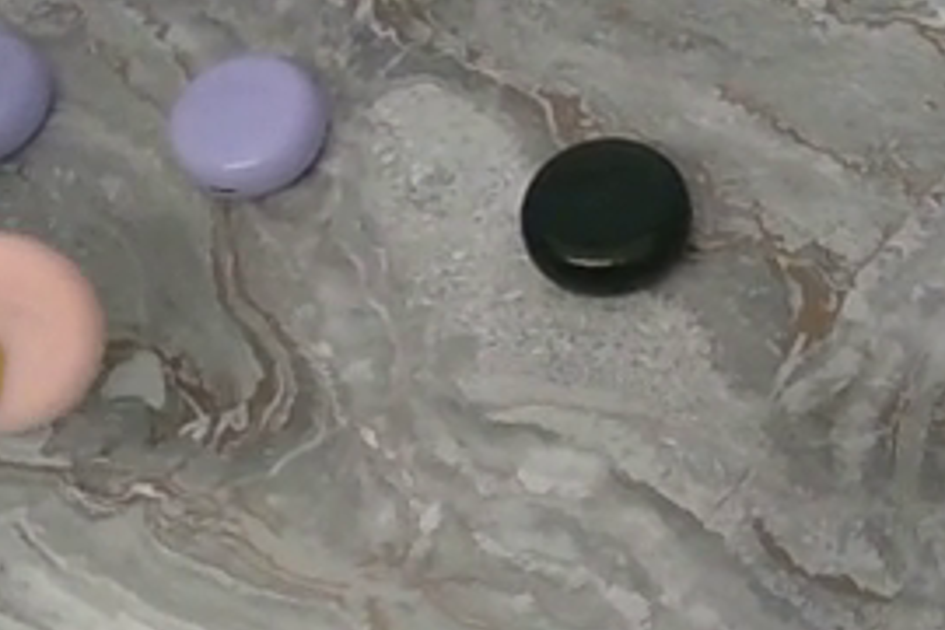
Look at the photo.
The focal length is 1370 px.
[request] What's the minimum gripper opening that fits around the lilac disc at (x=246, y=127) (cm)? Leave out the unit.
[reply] 5.0
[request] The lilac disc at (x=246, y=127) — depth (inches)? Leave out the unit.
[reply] 16.5
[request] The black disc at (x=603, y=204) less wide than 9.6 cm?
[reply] yes
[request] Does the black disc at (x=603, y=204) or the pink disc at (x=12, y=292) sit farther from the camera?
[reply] black disc
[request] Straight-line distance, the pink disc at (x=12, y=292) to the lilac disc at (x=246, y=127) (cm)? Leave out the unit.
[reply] 11.2
